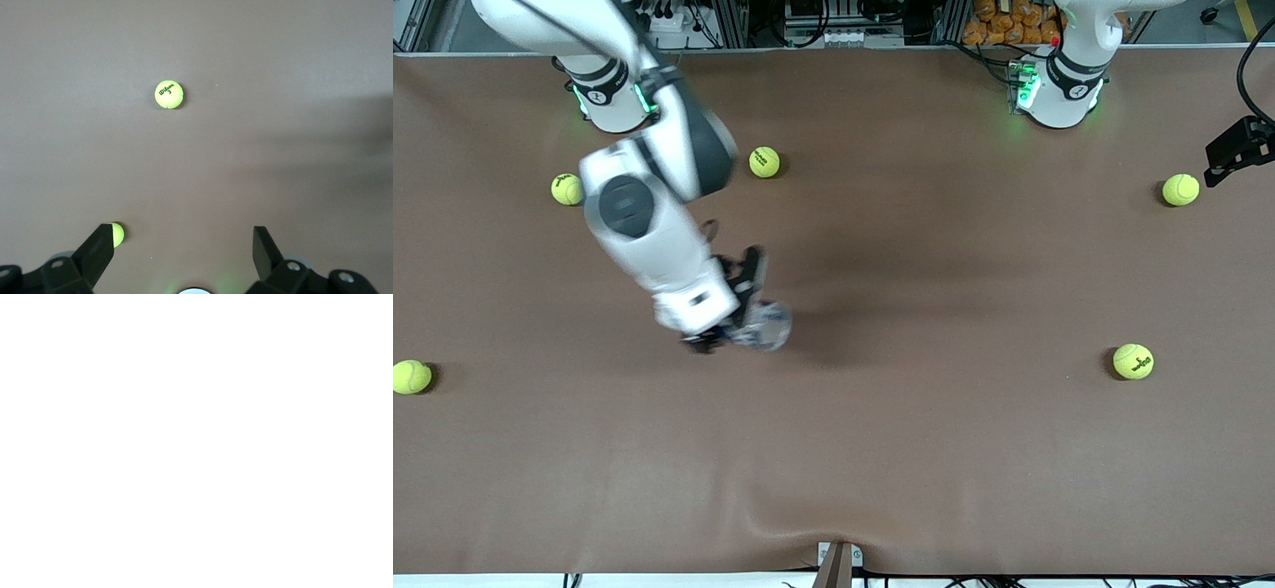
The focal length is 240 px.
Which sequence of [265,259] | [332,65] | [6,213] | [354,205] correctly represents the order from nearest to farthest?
[265,259] → [332,65] → [354,205] → [6,213]

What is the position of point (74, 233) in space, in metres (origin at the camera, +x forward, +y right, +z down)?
(0.704, -0.369, 0.249)

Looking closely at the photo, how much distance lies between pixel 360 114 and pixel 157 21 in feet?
1.87

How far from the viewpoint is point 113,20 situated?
596 millimetres

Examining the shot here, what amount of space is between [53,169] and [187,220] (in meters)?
0.41

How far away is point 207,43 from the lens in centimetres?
59.6

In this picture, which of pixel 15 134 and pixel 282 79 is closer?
pixel 282 79

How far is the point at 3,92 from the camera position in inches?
25.19

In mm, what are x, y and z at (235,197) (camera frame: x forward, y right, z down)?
(663, 103, 132)

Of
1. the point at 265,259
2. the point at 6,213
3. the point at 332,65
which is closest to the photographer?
the point at 265,259

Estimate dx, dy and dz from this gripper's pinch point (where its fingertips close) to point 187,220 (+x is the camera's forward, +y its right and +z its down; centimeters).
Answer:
(51.7, -2.1, 14.0)

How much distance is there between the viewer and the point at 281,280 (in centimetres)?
9.6

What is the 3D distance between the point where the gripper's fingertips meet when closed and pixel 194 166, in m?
0.49

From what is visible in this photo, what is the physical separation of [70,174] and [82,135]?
121 mm

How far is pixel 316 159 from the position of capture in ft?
2.08

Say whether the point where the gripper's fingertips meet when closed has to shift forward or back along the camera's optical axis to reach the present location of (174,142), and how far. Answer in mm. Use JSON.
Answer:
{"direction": "forward", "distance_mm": 480}

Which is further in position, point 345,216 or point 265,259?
point 345,216

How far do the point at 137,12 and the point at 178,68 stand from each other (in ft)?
0.56

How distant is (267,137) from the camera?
63.1cm

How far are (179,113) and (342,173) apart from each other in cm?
46.8

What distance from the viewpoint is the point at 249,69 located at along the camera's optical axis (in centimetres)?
60.3

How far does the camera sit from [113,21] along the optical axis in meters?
0.60

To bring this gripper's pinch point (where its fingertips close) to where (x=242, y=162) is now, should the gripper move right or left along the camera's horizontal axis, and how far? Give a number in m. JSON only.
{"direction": "right", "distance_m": 0.131}

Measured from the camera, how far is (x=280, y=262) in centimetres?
11.2

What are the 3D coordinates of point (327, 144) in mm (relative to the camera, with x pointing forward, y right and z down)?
(627, 344, -14)

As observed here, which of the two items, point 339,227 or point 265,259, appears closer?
point 265,259

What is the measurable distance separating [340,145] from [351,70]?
7.59 inches
